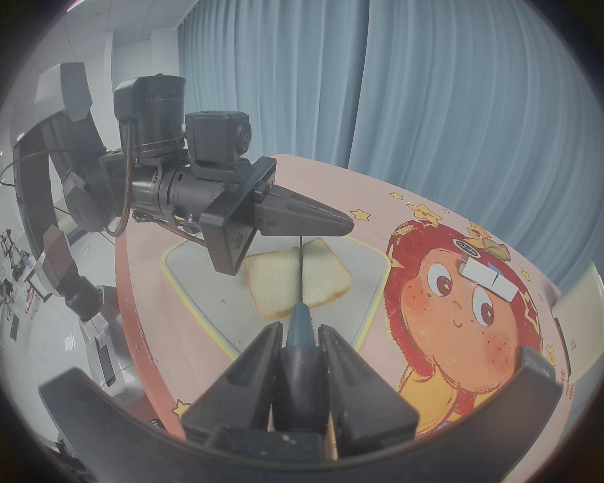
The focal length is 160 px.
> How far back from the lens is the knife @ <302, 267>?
Approx. 6.9 in.
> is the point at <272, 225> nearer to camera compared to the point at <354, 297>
Yep.
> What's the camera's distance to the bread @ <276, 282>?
Approx. 6.2 in.
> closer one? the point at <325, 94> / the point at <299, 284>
The point at <299, 284>.
